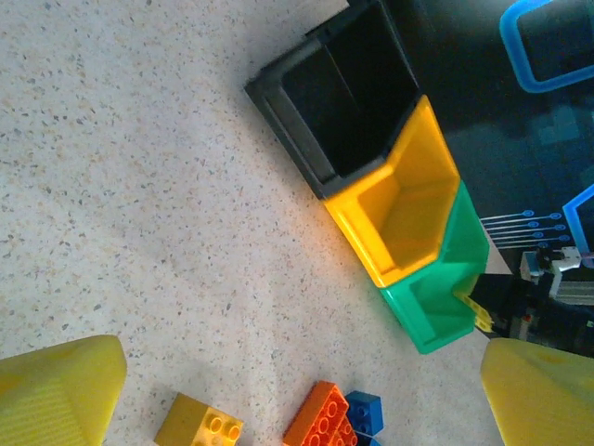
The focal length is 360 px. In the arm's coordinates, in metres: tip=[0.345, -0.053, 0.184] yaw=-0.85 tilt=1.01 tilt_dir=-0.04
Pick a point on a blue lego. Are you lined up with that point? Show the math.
Blue lego: at (364, 411)
Going straight down, the gripper lands at: (84, 318)
Error right in the picture: about 0.244 m
Error up in the picture: about -0.098 m
Picture right, in the arm's axes = (cos(yaw), sin(yaw)) = (cos(-0.85), sin(-0.85)) = (0.660, -0.751)
Picture up, in the arm's axes = (-sin(yaw), cos(yaw)) = (0.751, 0.660)
Move = error right * picture right + error up * picture up = 0.244 * (0.660, -0.751) + (-0.098) * (0.751, 0.660) = (0.087, -0.248) m
Goal = tip + move = (0.345, -0.053) + (0.087, -0.248) = (0.432, -0.301) m
Distance to move = sqrt(0.087^2 + (-0.248)^2) = 0.263 m
Lined up (within 0.02 m)? 0.263 >= 0.02, so no
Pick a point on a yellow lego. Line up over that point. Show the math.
Yellow lego: at (200, 423)
Going straight down, the gripper lands at: (84, 318)
Error right in the picture: about 0.057 m
Error up in the picture: about -0.062 m
Picture right, in the arm's axes = (cos(yaw), sin(yaw)) = (cos(-0.85), sin(-0.85)) = (0.660, -0.751)
Picture up, in the arm's axes = (-sin(yaw), cos(yaw)) = (0.751, 0.660)
Move = error right * picture right + error up * picture up = 0.057 * (0.660, -0.751) + (-0.062) * (0.751, 0.660) = (-0.009, -0.084) m
Goal = tip + move = (0.345, -0.053) + (-0.009, -0.084) = (0.336, -0.137) m
Distance to move = sqrt((-0.009)^2 + (-0.084)^2) = 0.084 m
Already lined up (within 0.02 m)? 0.084 >= 0.02, so no
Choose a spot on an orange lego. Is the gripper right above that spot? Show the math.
Orange lego: at (320, 427)
Going straight down, the gripper lands at: (84, 318)
Error right in the picture: about 0.193 m
Error up in the picture: about -0.103 m
Picture right, in the arm's axes = (cos(yaw), sin(yaw)) = (cos(-0.85), sin(-0.85)) = (0.660, -0.751)
Picture up, in the arm's axes = (-sin(yaw), cos(yaw)) = (0.751, 0.660)
Move = error right * picture right + error up * picture up = 0.193 * (0.660, -0.751) + (-0.103) * (0.751, 0.660) = (0.050, -0.213) m
Goal = tip + move = (0.345, -0.053) + (0.050, -0.213) = (0.395, -0.266) m
Distance to move = sqrt(0.050^2 + (-0.213)^2) = 0.219 m
Lined up (within 0.02 m)? 0.219 >= 0.02, so no
